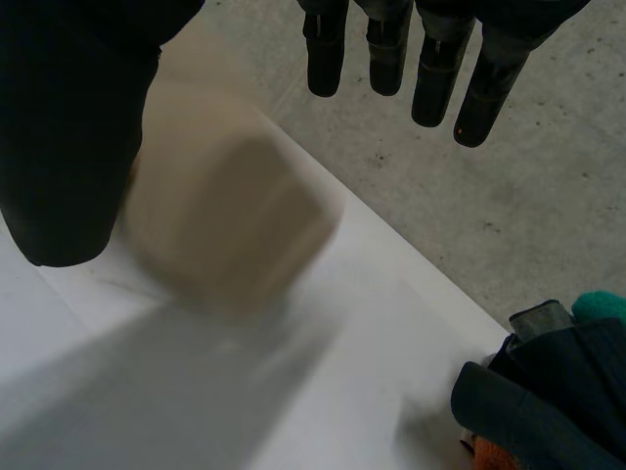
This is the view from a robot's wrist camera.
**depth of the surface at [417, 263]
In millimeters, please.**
Approximately 591 mm

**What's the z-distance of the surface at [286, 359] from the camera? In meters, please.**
Approximately 0.246 m

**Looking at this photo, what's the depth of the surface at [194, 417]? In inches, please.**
Approximately 7.1 in

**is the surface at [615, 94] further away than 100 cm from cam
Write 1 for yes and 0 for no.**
0

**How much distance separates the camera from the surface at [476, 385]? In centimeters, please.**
Approximately 20.0 cm

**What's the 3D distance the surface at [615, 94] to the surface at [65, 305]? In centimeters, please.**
Approximately 66.8 cm

